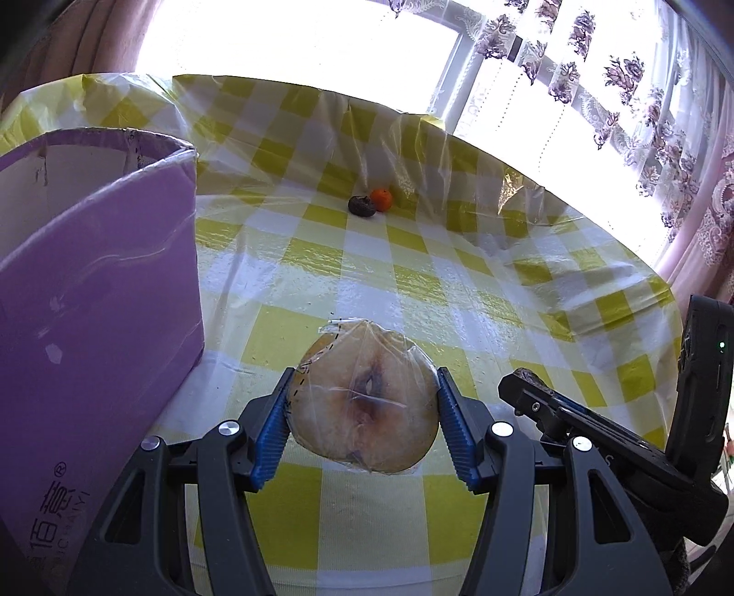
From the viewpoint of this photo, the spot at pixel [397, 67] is 43.1 cm away.
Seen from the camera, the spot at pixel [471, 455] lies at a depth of 7.4 cm.
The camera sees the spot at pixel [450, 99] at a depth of 46.8 cm.
